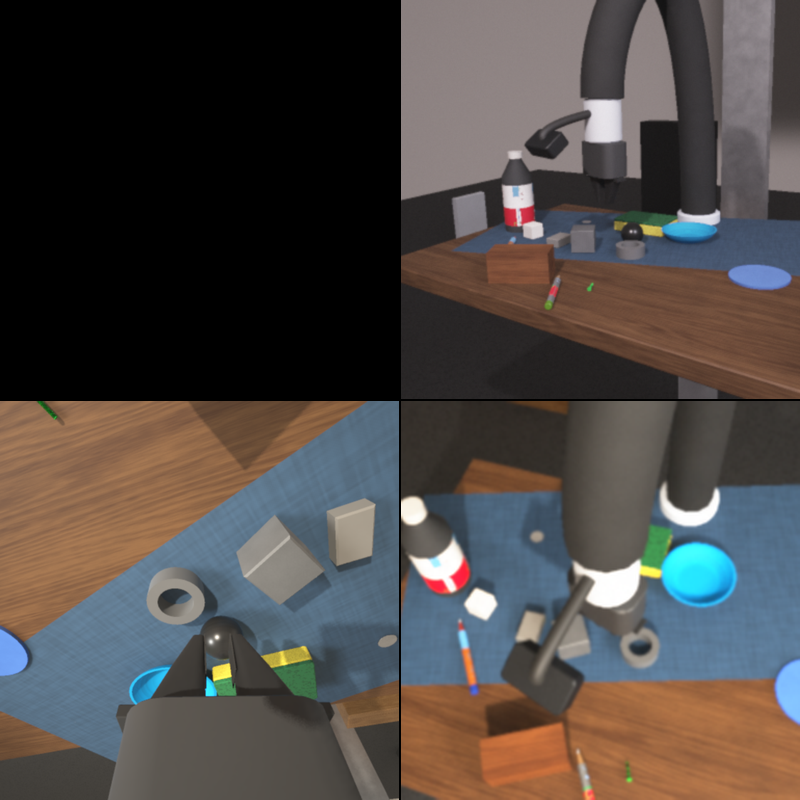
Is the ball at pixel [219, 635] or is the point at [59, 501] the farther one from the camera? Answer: Looks like the ball at pixel [219, 635].
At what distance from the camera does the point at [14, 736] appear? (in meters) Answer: Estimated at 0.405 m.
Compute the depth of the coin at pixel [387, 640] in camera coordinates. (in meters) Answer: I'd estimate 0.286 m.
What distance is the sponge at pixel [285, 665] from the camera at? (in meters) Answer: Roughly 0.278 m from the viewpoint.
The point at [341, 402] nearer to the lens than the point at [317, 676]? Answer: yes
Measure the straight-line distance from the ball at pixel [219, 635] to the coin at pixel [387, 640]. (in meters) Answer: About 0.200 m.
